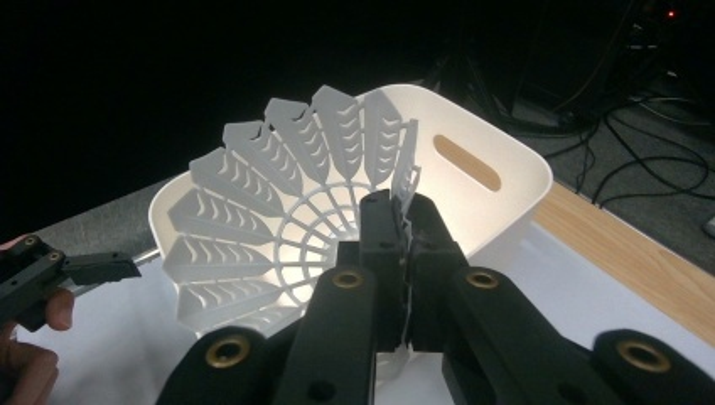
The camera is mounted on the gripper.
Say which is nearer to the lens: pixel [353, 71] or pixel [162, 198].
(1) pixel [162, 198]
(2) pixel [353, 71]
(1)
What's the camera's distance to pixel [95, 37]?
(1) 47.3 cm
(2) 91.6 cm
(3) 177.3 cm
(2)
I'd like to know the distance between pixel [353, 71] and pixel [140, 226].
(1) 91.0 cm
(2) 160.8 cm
(1)
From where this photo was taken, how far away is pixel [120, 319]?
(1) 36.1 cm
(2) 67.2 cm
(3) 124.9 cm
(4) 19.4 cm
(1)
